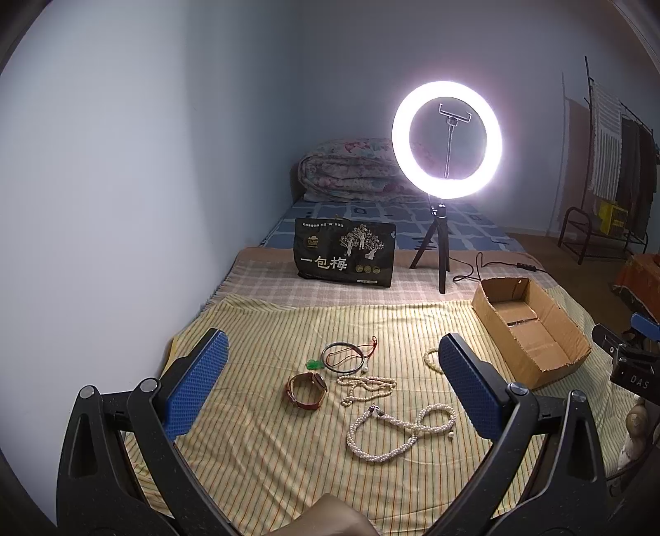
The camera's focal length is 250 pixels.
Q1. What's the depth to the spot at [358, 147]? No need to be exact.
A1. 118 cm.

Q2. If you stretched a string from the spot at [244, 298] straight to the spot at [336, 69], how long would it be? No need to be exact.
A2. 162 cm.

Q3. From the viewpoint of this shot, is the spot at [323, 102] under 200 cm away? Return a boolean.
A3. True

